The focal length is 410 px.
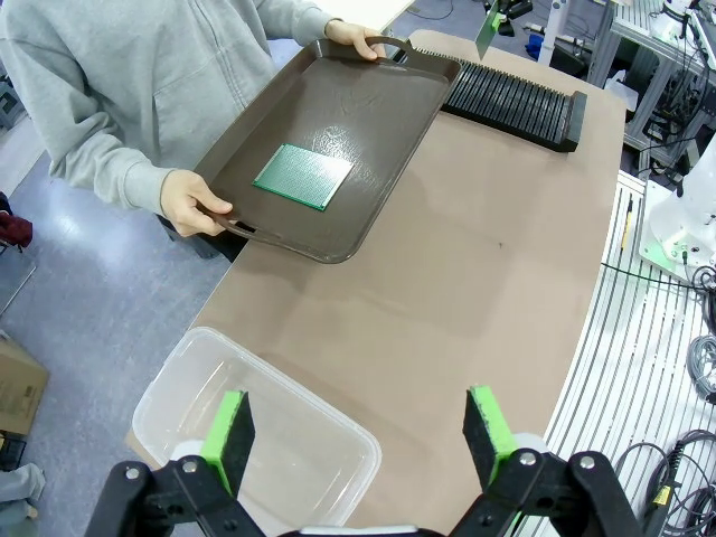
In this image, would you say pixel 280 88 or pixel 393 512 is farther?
pixel 280 88

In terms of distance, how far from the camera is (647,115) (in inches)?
59.39

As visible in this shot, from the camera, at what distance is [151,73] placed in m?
0.499

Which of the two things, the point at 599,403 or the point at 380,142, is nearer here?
the point at 380,142

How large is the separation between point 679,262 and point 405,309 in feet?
2.246

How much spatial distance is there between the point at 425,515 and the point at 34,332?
2.111 metres

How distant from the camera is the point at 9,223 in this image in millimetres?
1626

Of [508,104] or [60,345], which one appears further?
[60,345]

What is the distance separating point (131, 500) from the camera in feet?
0.249

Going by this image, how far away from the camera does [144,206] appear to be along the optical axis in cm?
51.2

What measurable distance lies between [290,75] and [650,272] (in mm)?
863

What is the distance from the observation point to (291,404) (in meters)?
0.585

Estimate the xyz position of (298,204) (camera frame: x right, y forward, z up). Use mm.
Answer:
(-82, 541, 96)

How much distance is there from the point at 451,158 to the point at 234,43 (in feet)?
1.488

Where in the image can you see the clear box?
[280, 446]

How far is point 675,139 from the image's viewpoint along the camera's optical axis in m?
1.548

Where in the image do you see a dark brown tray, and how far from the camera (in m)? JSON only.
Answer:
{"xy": [382, 100], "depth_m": 0.593}

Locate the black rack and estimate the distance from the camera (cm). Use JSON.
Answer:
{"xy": [508, 100], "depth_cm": 78.6}

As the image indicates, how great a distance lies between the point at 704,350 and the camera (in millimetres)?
655

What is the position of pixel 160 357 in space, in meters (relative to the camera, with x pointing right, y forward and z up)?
(-0.819, 1.518, -0.344)
